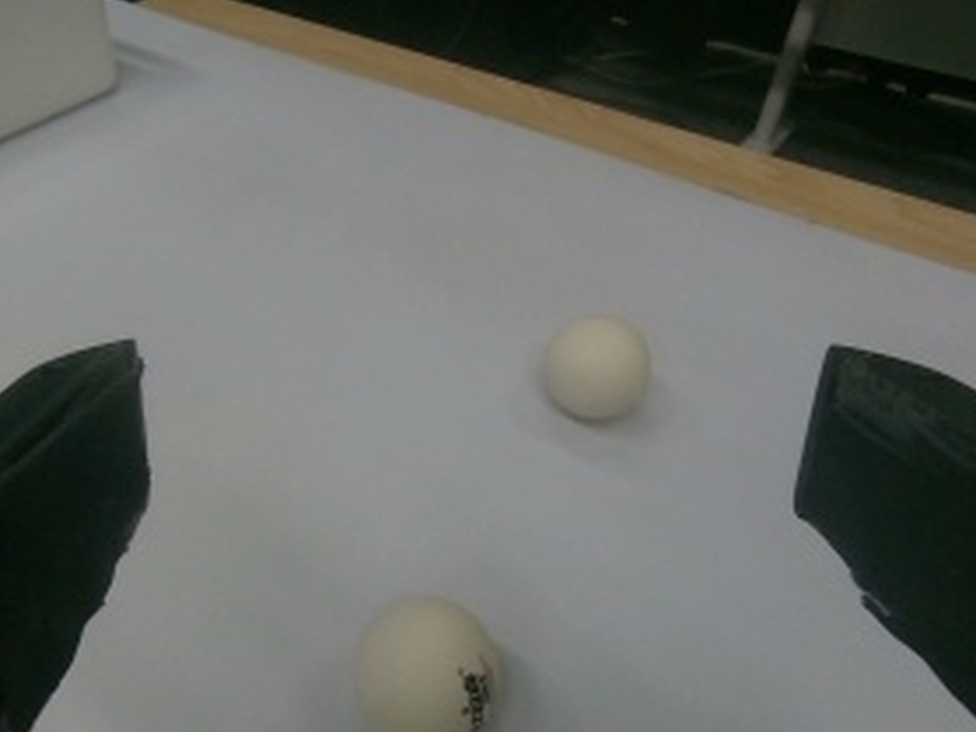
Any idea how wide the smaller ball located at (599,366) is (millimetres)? 37 mm
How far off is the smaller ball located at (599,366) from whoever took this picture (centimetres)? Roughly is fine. 28 cm
